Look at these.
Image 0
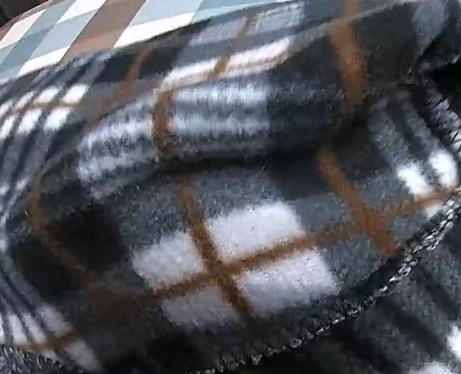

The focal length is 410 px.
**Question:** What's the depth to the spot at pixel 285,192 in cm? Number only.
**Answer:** 8.6

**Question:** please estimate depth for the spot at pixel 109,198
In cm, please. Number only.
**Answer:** 9.3

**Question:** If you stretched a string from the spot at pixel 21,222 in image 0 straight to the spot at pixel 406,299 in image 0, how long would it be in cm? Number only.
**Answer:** 10.1

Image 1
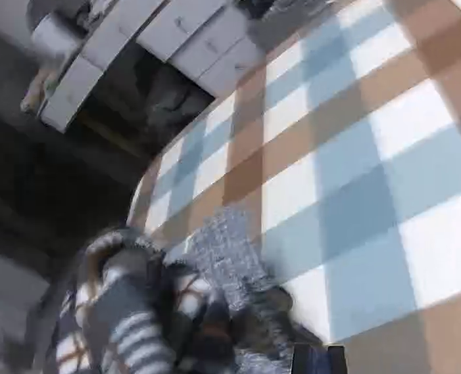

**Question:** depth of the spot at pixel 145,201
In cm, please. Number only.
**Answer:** 64.6

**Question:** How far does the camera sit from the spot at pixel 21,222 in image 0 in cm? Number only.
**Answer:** 10.2

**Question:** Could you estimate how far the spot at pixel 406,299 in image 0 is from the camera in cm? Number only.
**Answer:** 7.9

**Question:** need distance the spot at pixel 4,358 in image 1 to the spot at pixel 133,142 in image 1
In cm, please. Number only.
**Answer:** 113.1

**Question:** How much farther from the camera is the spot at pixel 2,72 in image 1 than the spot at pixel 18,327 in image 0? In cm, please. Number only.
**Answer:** 157.1

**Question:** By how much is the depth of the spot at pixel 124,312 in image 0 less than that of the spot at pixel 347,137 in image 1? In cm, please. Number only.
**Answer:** 22.3

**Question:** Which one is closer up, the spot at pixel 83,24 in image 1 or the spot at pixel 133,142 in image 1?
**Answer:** spot at pixel 83,24 in image 1

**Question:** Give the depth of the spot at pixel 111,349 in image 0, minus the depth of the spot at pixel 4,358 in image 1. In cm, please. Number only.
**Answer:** -133.2

